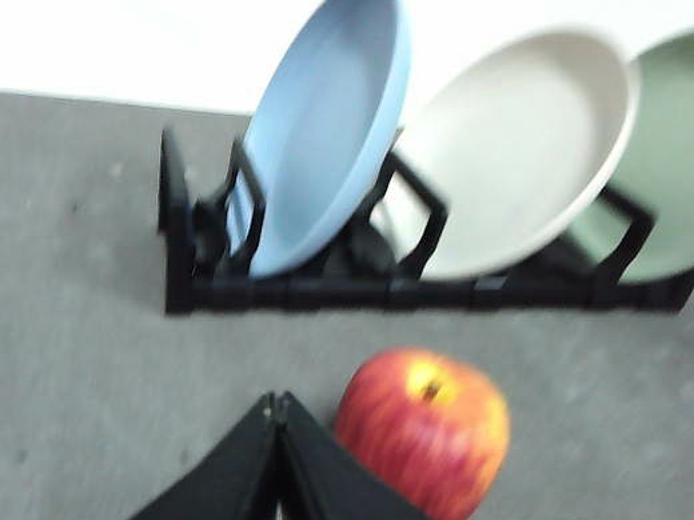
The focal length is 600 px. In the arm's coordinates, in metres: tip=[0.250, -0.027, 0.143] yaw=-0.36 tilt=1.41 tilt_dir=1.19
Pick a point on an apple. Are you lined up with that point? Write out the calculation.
Apple: at (425, 428)
Where the gripper would land if it went straight down: below the picture
Offset right in the picture ~ 0.070 m
Offset up in the picture ~ 0.081 m
Picture right, in the arm's axes = (cos(yaw), sin(yaw)) = (cos(-0.36), sin(-0.36)) = (0.936, -0.352)
Picture up, in the arm's axes = (-sin(yaw), cos(yaw)) = (0.352, 0.936)
Move = offset right * picture right + offset up * picture up = 0.070 * (0.936, -0.352) + 0.081 * (0.352, 0.936) = (0.094, 0.051) m
Goal = tip + move = (0.250, -0.027) + (0.094, 0.051) = (0.344, 0.024) m
Length of the move = sqrt(0.094**2 + 0.051**2) = 0.107 m
Lined up (within 0.02 m)? 0.107 >= 0.02, so no
